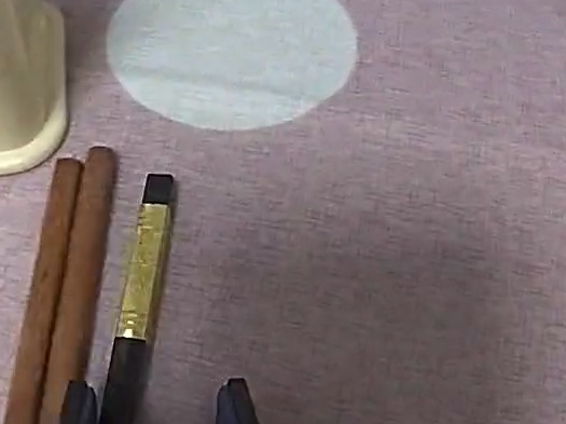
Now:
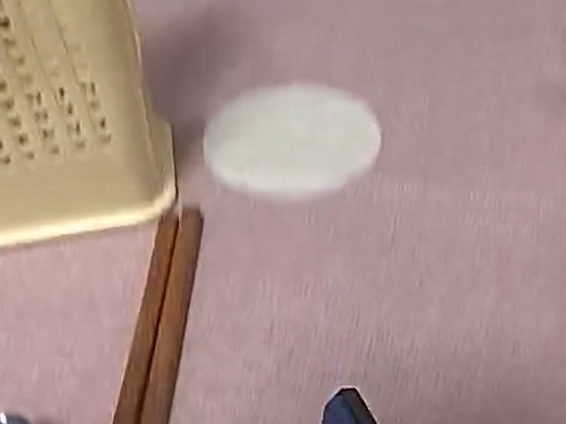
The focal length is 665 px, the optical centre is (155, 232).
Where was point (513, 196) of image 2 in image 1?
[536, 152]
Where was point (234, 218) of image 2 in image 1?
[153, 162]
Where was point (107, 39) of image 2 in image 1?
out of view
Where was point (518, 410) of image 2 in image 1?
out of view
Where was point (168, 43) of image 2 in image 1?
out of view
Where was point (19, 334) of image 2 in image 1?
out of view
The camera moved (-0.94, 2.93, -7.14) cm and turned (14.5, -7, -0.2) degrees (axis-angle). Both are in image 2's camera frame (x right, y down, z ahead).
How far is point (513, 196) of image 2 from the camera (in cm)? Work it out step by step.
Match in image 1: (536, 152)
Lens distortion: too large to triangulate
Depth ≈ 21.0 cm
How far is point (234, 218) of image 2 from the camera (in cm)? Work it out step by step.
Match in image 1: (153, 162)
Lens distortion: small
Without the rotation = (153, 162) rotated by (-14.5, 7, 0.2) degrees = (235, 332)
Disparity in y = 332 - 218 = 114 px
Pixels from centre = 332 - 232 = 100 px
Depth = (focal length * move down - pixels from centre * move ahead) / disparity = (665 * 2.93 - 100 * (-7.14)) / 114 = (1948.45 - (-714)) / 114 = 2662.45 / 114 = 23.4 cm
